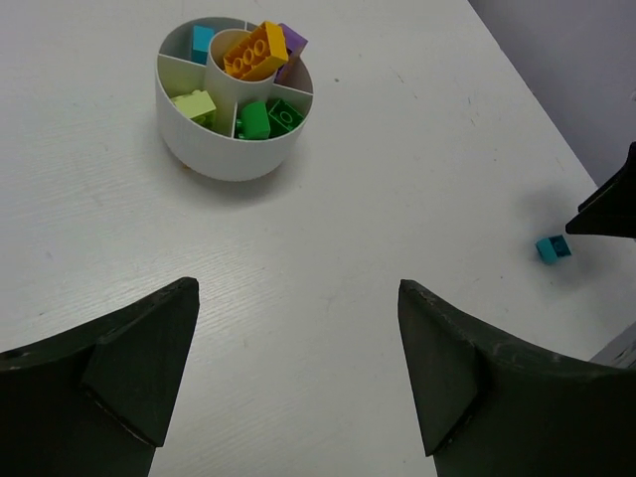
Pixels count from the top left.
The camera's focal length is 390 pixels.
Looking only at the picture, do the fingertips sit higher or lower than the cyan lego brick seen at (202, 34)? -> In the picture, the fingertips appear lower than the cyan lego brick seen at (202, 34).
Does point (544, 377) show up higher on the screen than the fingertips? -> No.
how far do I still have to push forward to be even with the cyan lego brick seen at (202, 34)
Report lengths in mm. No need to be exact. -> Still 305 millimetres.
